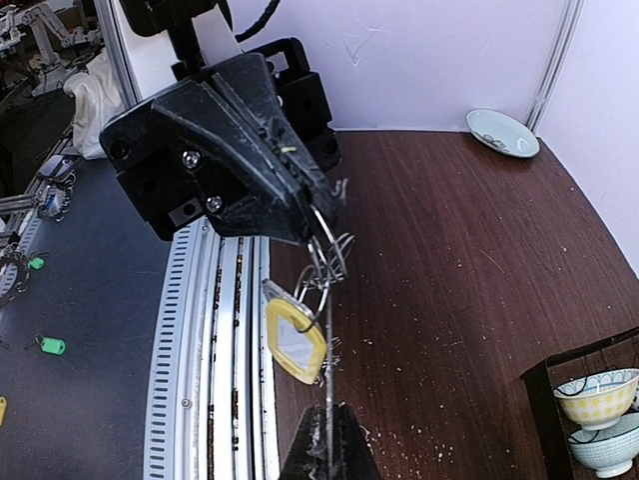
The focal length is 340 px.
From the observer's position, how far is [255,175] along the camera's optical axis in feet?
0.270

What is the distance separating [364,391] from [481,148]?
1.935 ft

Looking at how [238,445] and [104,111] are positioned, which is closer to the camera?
[238,445]

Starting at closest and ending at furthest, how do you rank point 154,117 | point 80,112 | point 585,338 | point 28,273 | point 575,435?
point 154,117 → point 575,435 → point 585,338 → point 28,273 → point 80,112

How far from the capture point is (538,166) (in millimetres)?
672

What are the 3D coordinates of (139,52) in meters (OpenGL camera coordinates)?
(-0.079, 0.079, -0.116)

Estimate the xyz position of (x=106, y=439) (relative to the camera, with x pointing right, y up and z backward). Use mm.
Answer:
(-269, -250, -307)

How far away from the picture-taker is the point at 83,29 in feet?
2.605

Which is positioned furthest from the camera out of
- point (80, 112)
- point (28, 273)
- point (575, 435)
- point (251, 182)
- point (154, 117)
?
point (80, 112)

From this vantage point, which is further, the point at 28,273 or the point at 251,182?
the point at 28,273

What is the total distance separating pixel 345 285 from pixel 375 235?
0.104 metres

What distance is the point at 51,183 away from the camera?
59.0 cm

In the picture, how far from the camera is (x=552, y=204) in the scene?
23.26 inches

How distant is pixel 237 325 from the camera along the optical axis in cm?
42.7

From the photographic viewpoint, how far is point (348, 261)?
19.45 inches

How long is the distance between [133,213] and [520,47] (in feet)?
3.000

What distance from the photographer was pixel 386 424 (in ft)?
1.139

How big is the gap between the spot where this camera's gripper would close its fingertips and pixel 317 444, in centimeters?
2.3

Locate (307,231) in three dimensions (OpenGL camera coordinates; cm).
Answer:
(-0.4, 0.1, -8.1)

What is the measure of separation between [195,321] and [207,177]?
0.354 m

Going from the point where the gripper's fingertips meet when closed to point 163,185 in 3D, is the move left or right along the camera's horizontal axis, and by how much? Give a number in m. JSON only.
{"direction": "left", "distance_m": 0.071}

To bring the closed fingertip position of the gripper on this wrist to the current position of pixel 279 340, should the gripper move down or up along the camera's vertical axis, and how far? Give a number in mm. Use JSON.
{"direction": "up", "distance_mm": 22}

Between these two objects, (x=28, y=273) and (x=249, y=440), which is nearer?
(x=249, y=440)

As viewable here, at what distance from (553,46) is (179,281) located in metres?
0.958

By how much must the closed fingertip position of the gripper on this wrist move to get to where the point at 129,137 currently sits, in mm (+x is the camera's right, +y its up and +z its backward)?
(-76, 93, -20)

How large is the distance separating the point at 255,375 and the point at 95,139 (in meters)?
0.582

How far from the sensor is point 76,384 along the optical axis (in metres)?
0.345
